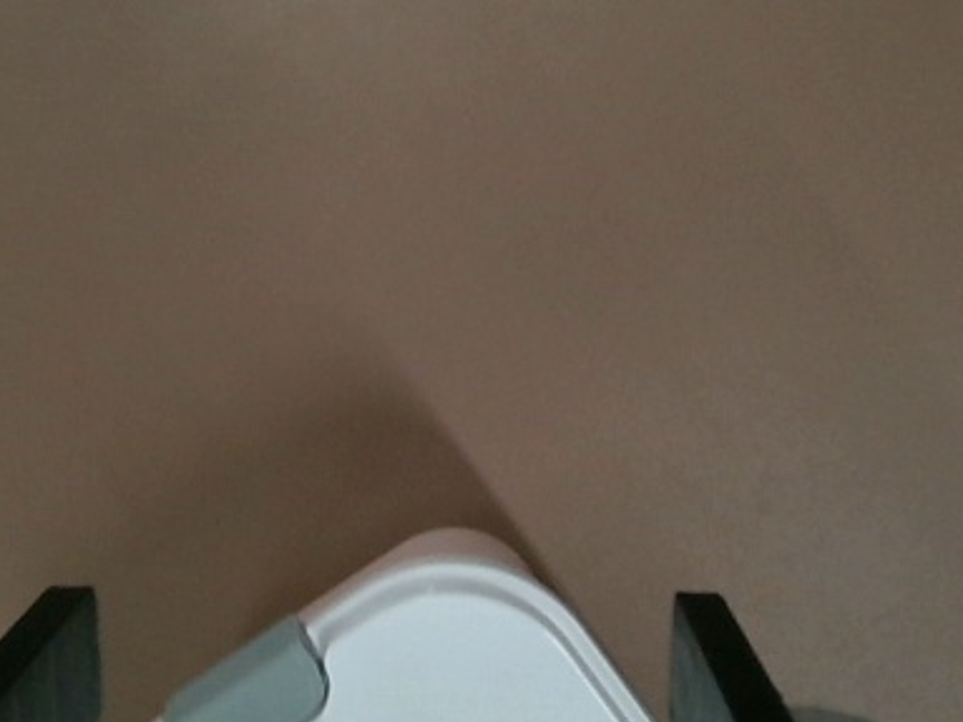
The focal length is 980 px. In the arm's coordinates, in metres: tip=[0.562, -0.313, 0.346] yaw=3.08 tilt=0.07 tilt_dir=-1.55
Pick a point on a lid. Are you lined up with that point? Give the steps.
Lid: pixel (441, 718)
Where the gripper would land: (431, 380)
Error right in the image ≈ 0.005 m
Error up in the image ≈ -0.108 m
Image right, in the arm's axes = (cos(yaw), sin(yaw)) = (cos(3.08), sin(3.08)) = (-0.998, 0.062)
Image up, in the arm's axes = (-sin(yaw), cos(yaw)) = (-0.062, -0.998)
Move = error right × image right + error up × image up = 0.005 × (-0.998, 0.062) + (-0.108) × (-0.062, -0.998) = (0.002, 0.108) m
Target = tip + move = (0.562, -0.313) + (0.002, 0.108) = (0.564, -0.205) m
Distance to move = √(0.002² + 0.108²) = 0.108 m
Lined up (within 0.02 m)? 0.108 ≥ 0.02, so no
